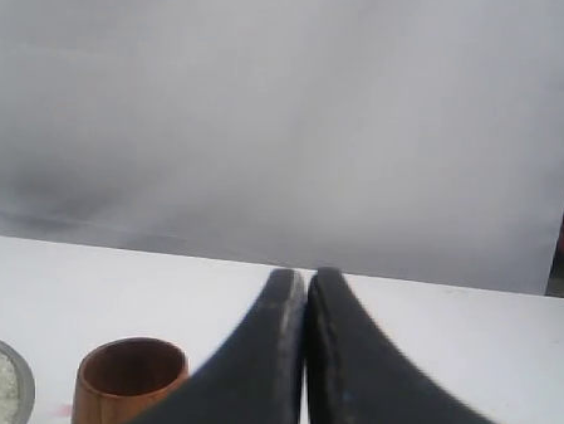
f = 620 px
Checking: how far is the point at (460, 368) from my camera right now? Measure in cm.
56.5 centimetres.
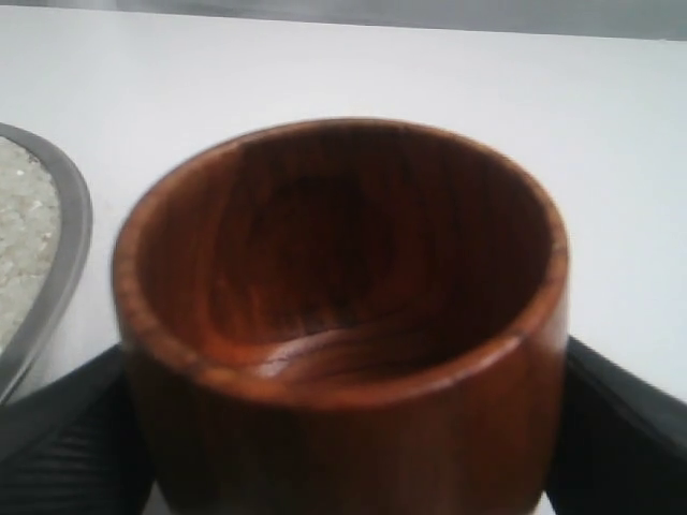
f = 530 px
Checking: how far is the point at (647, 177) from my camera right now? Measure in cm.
22.7 centimetres.
